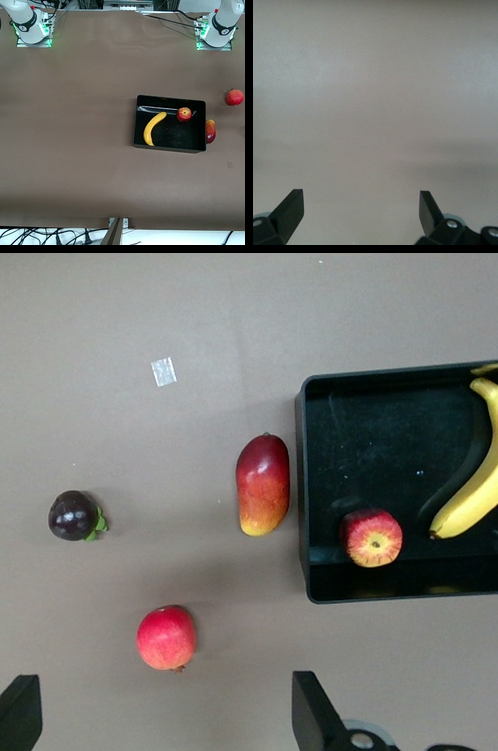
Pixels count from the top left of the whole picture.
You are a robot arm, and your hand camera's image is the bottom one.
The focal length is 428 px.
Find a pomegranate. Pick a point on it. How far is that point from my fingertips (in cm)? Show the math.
Where the fingertips would meet: at (169, 683), depth ≈ 16.4 cm
Pomegranate: at (168, 638), depth ≈ 52.9 cm
Ahead = object depth - fingertip depth = 52.9 - 16.4 = 36.5 cm
Right of the fingertips ≈ -2.5 cm
Down from the fingertips ≈ 8.3 cm
Distance = sqrt(ahead^2 + right^2 + down^2) = sqrt(36.5^2 + (-2.5)^2 + 8.3^2) = 37.5 cm
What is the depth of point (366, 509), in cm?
52.2
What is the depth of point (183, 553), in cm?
56.8
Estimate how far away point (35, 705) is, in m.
0.14
